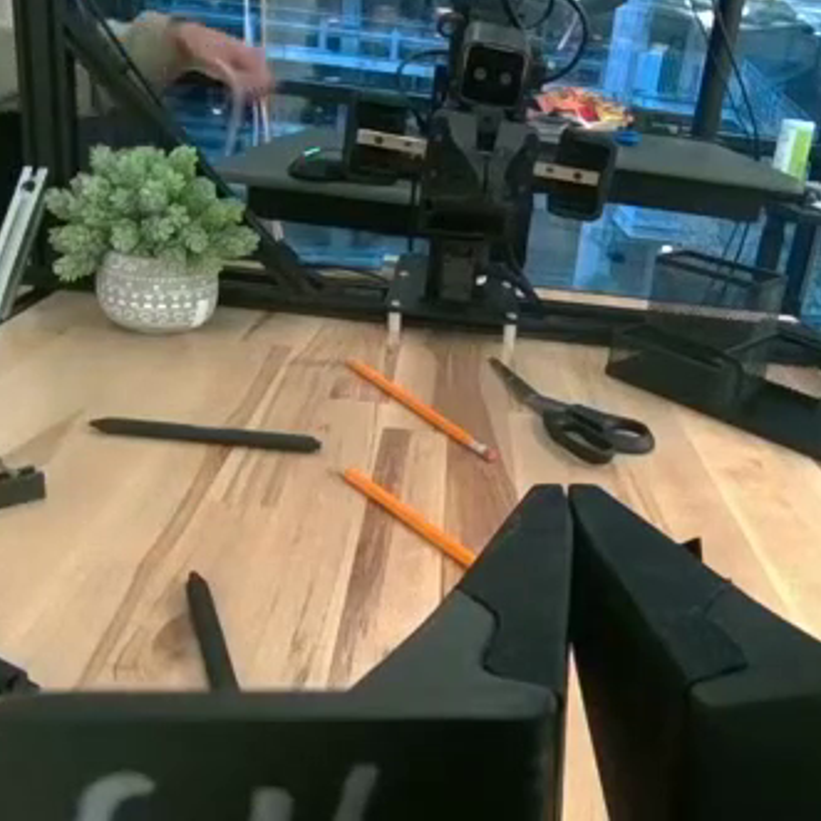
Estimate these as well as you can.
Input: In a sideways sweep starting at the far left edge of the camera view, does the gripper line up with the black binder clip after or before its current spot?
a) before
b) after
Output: a)
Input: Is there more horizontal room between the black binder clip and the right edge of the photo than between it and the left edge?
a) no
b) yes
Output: b)
